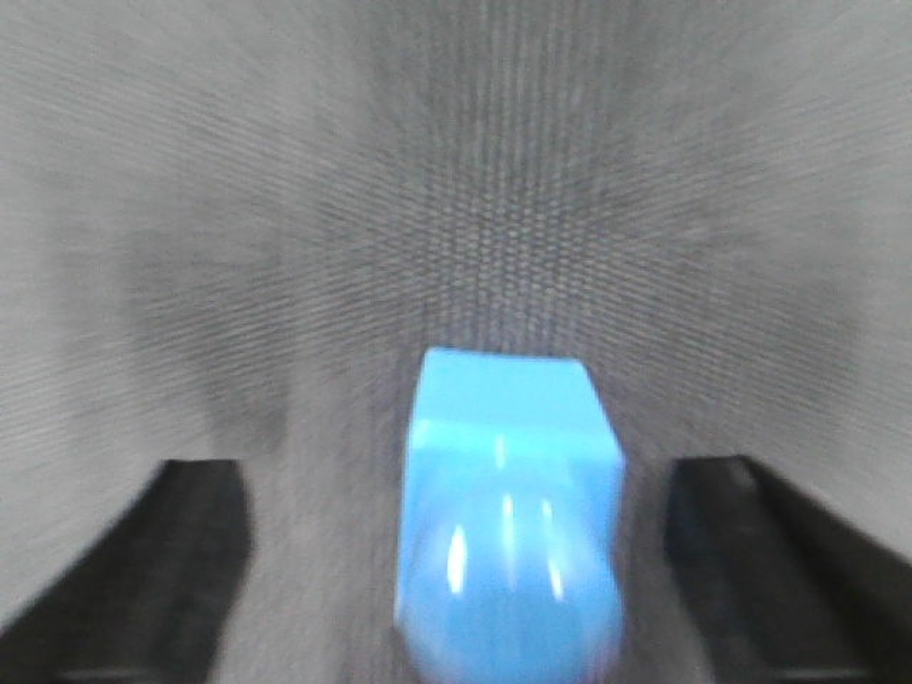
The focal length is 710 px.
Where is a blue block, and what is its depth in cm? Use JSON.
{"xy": [508, 599], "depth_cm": 8.9}
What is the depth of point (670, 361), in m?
0.128
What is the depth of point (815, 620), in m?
0.076
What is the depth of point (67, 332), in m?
0.131
